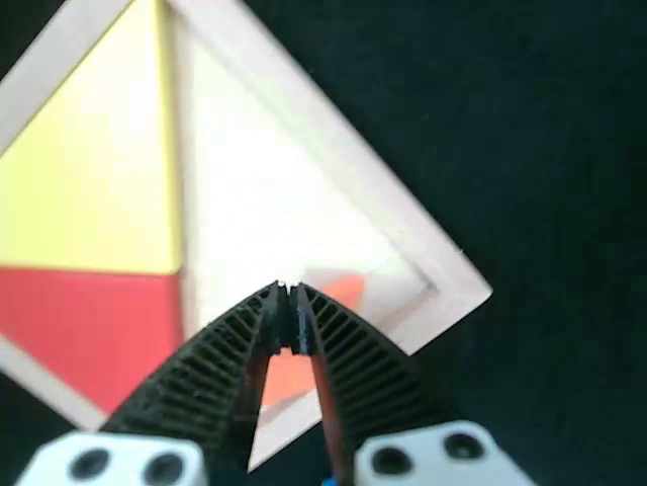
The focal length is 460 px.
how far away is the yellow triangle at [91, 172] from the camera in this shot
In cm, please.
11.7 cm.
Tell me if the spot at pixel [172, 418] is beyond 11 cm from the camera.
No.
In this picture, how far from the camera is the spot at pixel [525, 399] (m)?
0.148 m.
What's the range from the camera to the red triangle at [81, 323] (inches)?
5.3 in.
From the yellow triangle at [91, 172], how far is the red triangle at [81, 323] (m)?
0.046 m.
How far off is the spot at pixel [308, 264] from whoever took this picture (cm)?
13.1 cm.
